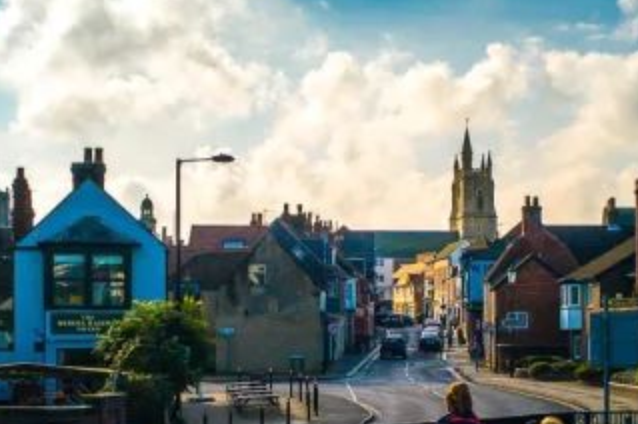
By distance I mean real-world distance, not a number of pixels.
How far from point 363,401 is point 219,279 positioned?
2437 cm

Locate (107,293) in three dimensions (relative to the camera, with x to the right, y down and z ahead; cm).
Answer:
(-927, 356, 5127)

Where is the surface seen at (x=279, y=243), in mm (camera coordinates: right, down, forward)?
(-2468, 1944, 72427)

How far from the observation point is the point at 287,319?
7208 cm

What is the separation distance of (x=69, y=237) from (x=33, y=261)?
189cm

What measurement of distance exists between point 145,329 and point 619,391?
21.0 metres

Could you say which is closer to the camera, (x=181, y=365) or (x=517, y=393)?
(x=181, y=365)

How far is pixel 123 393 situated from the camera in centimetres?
3356

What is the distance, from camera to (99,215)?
51650 mm

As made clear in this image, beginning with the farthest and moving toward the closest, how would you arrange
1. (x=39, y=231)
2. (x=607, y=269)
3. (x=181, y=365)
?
(x=607, y=269) > (x=39, y=231) > (x=181, y=365)

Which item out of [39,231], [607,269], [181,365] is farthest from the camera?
[607,269]

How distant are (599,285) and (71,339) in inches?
1152

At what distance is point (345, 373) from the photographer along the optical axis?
74.1 meters

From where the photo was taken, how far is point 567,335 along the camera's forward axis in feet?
245

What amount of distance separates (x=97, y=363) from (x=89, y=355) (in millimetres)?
3604

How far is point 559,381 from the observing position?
63.1 meters

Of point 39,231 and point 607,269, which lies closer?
point 39,231

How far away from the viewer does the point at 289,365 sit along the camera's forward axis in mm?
71442

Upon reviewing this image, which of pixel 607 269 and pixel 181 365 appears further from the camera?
pixel 607 269

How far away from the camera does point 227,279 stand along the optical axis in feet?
240

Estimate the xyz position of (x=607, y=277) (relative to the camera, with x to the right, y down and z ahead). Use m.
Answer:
(15.77, 3.57, 63.65)

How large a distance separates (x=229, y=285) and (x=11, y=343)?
68.9 ft

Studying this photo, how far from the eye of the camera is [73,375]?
122ft
